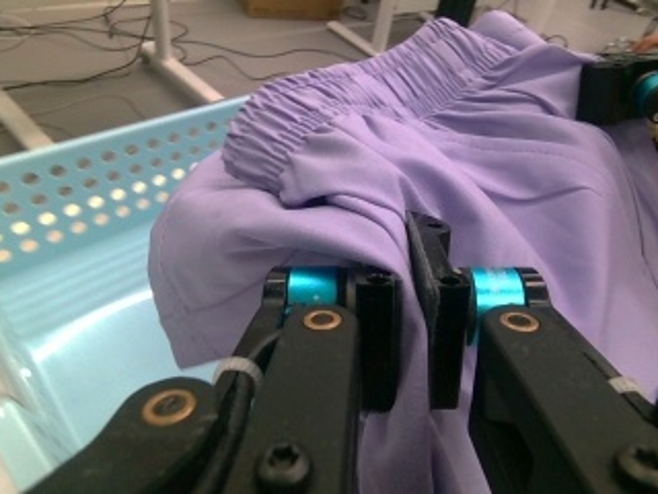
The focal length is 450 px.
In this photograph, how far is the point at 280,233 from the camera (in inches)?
3.96

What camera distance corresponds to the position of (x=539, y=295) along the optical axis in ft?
0.276

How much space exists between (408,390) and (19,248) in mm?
299

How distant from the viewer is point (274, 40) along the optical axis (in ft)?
7.259

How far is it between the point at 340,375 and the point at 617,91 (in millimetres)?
164

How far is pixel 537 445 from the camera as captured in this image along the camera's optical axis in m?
0.055

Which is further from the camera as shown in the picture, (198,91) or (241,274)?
(198,91)

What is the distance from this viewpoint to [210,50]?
79.97 inches

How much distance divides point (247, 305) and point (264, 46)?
2264 mm

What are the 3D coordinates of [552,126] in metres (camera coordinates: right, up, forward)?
(0.081, 0.044, 0.157)

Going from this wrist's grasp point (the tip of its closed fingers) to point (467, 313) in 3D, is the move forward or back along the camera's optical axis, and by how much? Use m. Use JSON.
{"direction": "back", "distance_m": 0.030}

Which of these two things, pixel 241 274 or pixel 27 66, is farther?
pixel 27 66

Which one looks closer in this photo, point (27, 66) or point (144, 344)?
point (144, 344)

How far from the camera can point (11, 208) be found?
0.278 metres

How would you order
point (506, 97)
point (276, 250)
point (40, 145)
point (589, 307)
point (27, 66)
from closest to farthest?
point (276, 250) → point (589, 307) → point (506, 97) → point (40, 145) → point (27, 66)

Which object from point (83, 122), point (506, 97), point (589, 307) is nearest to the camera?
point (589, 307)

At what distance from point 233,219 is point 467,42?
0.139 meters

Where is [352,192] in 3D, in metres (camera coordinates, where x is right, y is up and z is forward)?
(0.006, 0.013, 0.107)

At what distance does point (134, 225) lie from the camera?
34.6cm

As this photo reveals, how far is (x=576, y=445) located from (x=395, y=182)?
0.078 m

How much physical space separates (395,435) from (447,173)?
76 millimetres

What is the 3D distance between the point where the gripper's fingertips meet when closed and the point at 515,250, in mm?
44

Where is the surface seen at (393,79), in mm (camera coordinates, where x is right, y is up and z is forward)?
(27, 70, 184)

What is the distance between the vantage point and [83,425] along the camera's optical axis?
0.251 metres

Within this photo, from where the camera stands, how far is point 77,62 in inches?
70.22

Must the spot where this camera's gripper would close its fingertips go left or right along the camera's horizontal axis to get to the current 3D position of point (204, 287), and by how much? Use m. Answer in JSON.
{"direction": "left", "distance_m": 0.051}

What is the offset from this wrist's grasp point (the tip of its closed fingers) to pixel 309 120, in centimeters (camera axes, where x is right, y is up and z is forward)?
(-2.2, 4.7, 2.7)
